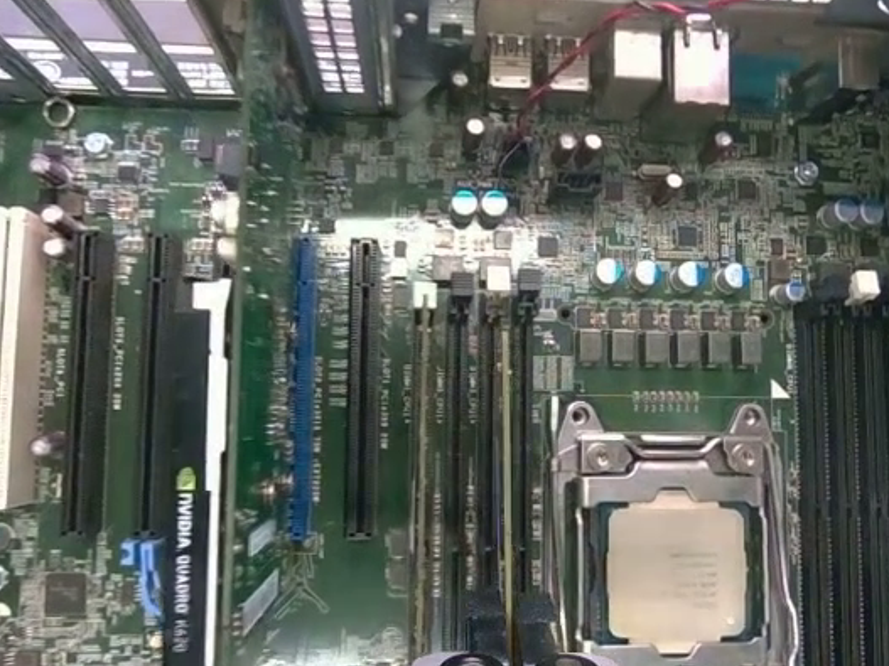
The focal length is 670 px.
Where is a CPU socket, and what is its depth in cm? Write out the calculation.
Pixel: (673, 542)
Edges: (547, 545), (786, 550)
Size in the image = √((786 − 547)² + (550 − 545)²) = 239 px
True size ≈ 7.5 cm
Distance = focal length × true size / size in the image = 670 × 7.5 / 239 = 21.0 cm
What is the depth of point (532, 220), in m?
0.215
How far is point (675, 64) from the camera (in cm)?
19.2
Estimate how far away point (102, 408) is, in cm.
19.8
